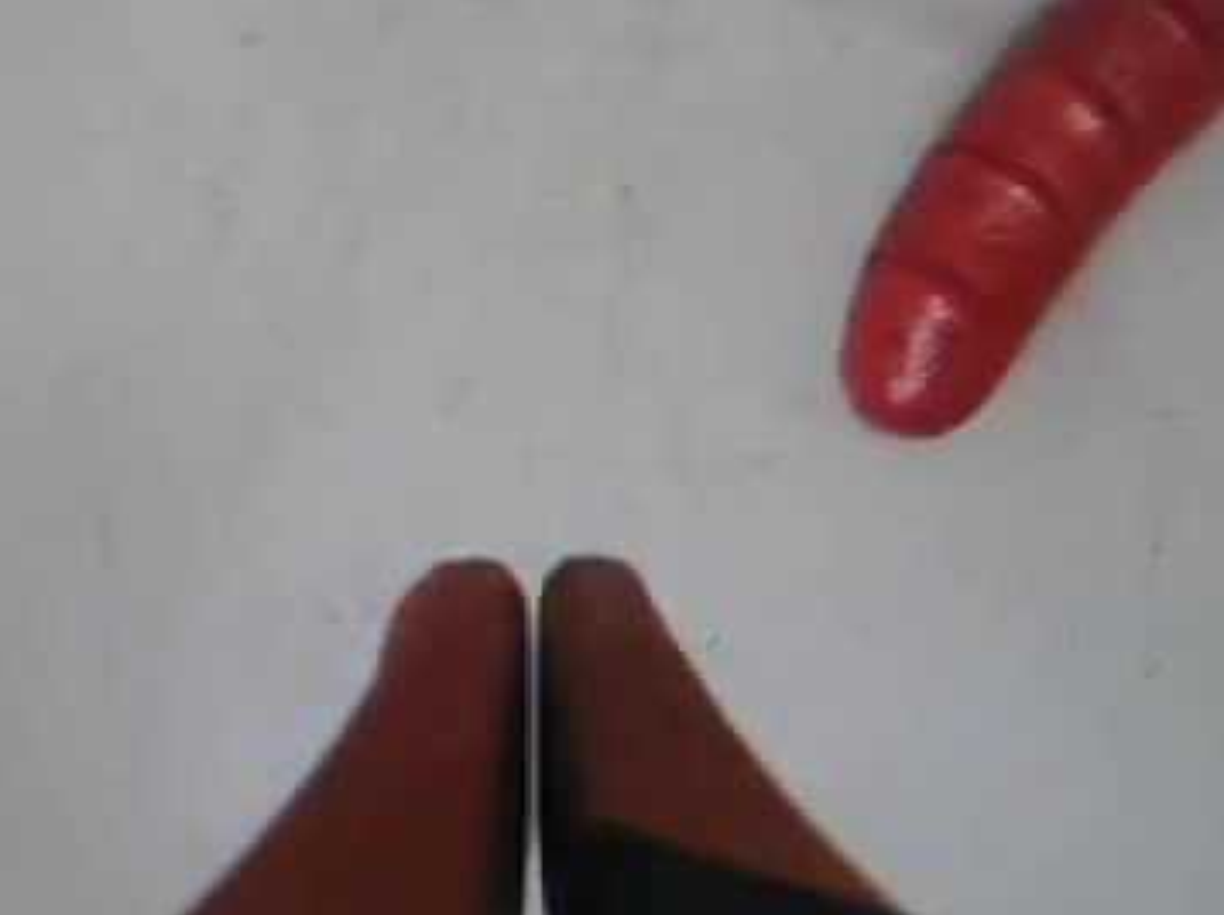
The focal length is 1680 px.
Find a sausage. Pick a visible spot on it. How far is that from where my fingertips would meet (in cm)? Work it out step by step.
Where the fingertips would meet: pixel (533, 694), depth: about 12.0 cm
Sausage: pixel (1105, 90), depth: about 23.7 cm
Forward = object depth - fingertip depth = 23.7 - 12.0 = 11.7 cm
Right of the fingertips: about 8.2 cm
Down from the fingertips: about -5.3 cm
Distance = sqrt(forward^2 + right^2 + down^2) = sqrt(11.7^2 + 8.2^2 + (-5.3)^2) = 15.2 cm
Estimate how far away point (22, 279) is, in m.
0.337
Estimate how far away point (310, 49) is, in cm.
31.2
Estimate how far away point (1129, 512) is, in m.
0.269
